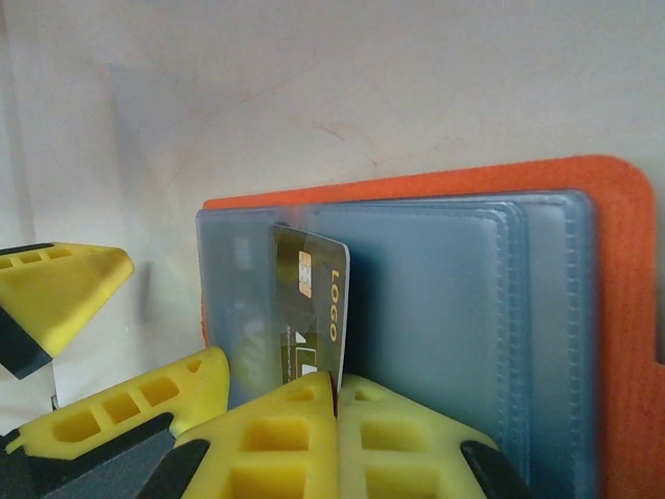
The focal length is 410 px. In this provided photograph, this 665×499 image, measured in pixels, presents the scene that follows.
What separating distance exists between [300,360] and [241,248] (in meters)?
0.044

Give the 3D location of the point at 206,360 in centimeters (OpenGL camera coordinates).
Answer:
(-4.3, -3.8, -14.1)

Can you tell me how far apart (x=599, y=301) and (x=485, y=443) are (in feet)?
0.091

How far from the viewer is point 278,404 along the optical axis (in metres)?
0.076

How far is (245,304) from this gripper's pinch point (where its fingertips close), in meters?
0.054

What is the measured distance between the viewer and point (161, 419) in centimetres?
11.7

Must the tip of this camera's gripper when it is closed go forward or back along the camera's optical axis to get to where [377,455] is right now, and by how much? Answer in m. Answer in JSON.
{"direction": "back", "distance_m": 0.033}

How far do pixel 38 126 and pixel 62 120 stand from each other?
12.3cm

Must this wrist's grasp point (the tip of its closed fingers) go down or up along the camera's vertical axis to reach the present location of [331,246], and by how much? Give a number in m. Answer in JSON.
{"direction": "up", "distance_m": 0.034}

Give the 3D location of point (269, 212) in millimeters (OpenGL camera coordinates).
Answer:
(-18, 11, -121)

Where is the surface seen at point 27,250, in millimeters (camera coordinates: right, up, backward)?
(-148, 0, -198)

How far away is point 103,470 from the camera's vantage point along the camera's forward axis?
10.2cm

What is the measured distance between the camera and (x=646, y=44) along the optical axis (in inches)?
2.32

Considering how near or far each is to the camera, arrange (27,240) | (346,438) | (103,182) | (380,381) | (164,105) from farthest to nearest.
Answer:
(27,240) → (103,182) → (164,105) → (380,381) → (346,438)

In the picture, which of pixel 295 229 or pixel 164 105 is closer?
pixel 295 229

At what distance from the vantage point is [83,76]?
0.283 meters

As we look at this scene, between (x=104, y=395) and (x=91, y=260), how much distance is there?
0.103m

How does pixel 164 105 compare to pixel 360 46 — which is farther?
pixel 164 105

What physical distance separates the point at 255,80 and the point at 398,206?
7.7 cm

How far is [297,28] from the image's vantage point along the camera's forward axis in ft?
0.374

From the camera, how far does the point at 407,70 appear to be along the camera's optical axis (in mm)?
89

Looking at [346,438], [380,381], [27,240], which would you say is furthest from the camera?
[27,240]

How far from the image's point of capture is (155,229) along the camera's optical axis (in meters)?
0.210

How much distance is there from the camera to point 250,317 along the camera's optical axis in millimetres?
135

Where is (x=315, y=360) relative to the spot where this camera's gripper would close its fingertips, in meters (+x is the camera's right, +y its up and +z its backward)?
(-0.005, 0.006, -0.009)

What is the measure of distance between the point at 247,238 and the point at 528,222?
0.292 ft

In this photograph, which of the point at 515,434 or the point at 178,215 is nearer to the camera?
the point at 515,434
